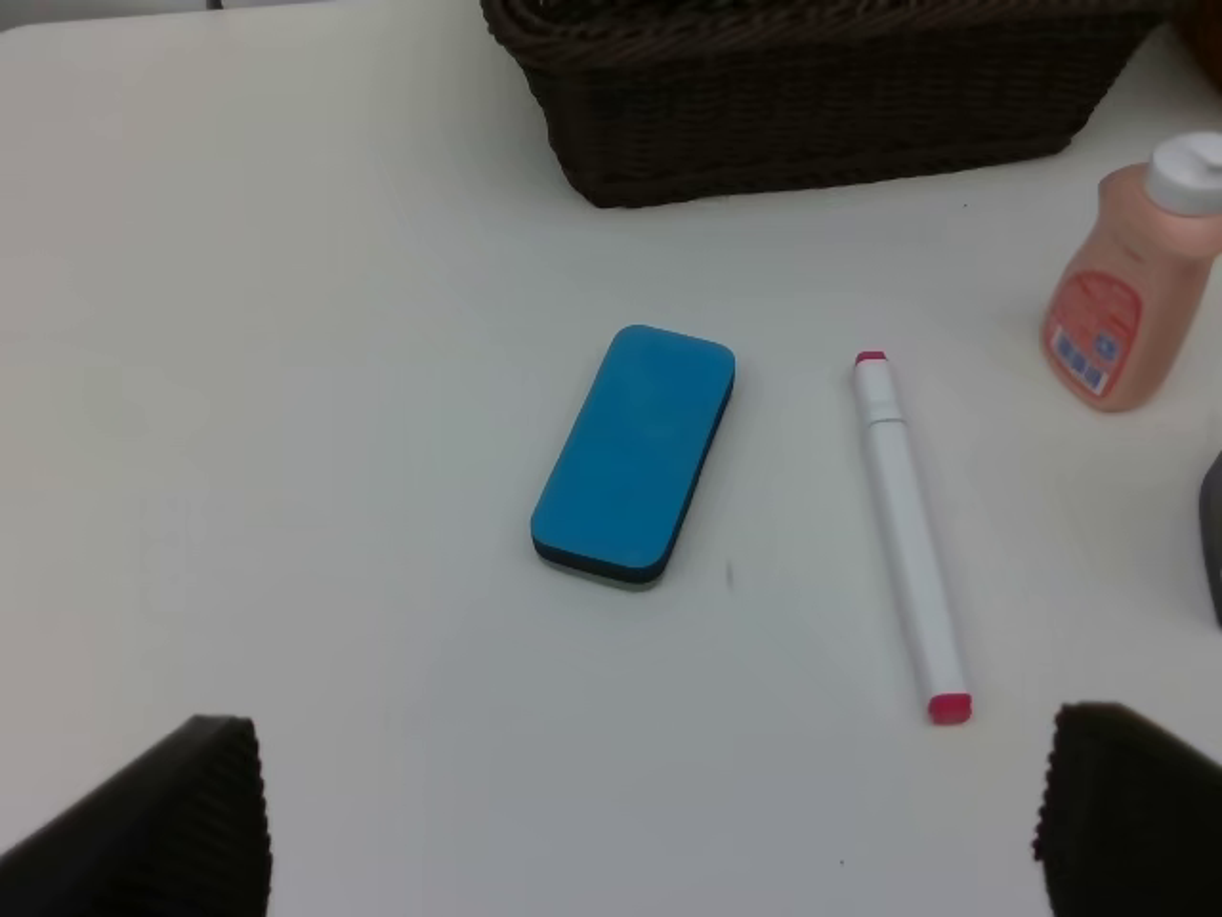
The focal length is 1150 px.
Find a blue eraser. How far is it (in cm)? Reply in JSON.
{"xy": [634, 453], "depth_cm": 41.5}
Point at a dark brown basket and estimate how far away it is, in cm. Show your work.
Pixel: (802, 106)
Edges: (539, 104), (1096, 104)
Apparent size = 1096 - 539 = 557 px
True size ≈ 24.0 cm
Distance = focal length · true size / apparent size = 1150 · 24.0 / 557 = 49.6 cm
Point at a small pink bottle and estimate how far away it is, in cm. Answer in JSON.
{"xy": [1131, 281], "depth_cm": 39.1}
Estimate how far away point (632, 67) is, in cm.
42.1
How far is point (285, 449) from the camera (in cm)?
42.8
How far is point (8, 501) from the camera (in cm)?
41.2
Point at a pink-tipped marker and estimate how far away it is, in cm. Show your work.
Pixel: (911, 533)
Edges: (885, 544), (931, 533)
Apparent size = √((931 - 885)² + (544 - 533)²) = 47 px
True size ≈ 1.6 cm
Distance = focal length · true size / apparent size = 1150 · 1.6 / 47 = 39.1 cm
